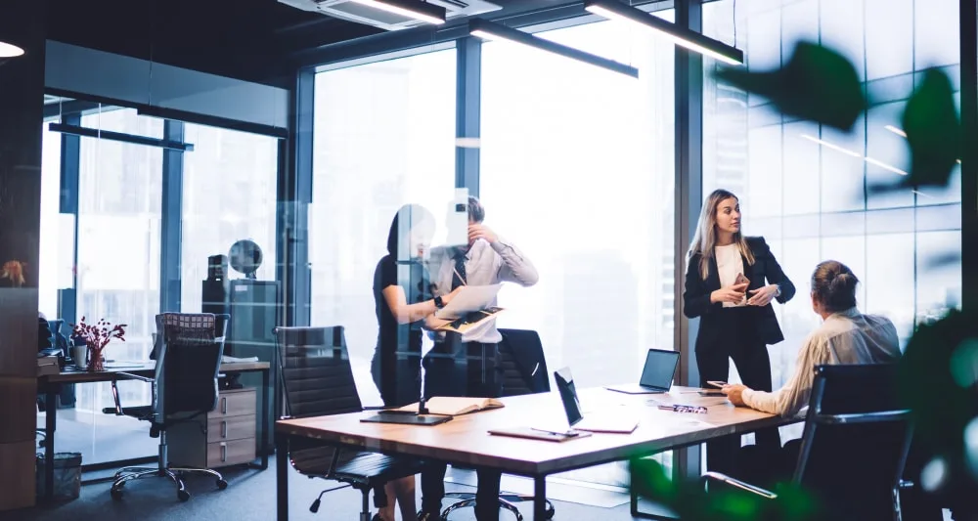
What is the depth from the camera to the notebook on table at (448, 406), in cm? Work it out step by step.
Edge pixels: (393, 409), (503, 404)
Actual span parallel to the image plane ≈ 39.5 cm
Apparent span = √((503 - 393)² + (409 - 404)²) = 110 px
Focal length ≈ 900 px
Depth = focal length · actual span / apparent span = 900 · 39.5 / 110 = 323.2 cm
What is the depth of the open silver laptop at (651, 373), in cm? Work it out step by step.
Edge pixels: (605, 387), (670, 387)
Actual span parallel to the image plane ≈ 29.2 cm
Apparent span = 670 - 605 = 65 px
Depth = focal length · actual span / apparent span = 900 · 29.2 / 65 = 404.3 cm
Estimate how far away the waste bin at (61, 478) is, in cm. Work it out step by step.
Edge pixels: (59, 452), (59, 503)
Actual span parallel to the image plane ≈ 28.7 cm
Apparent span = 503 - 452 = 51 px
Depth = focal length · actual span / apparent span = 900 · 28.7 / 51 = 506.5 cm
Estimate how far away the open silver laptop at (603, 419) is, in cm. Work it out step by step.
Edge pixels: (553, 374), (636, 428)
Actual span parallel to the image plane ≈ 29.7 cm
Apparent span = √((636 - 553)² + (428 - 374)²) = 99 px
Depth = focal length · actual span / apparent span = 900 · 29.7 / 99 = 270.0 cm
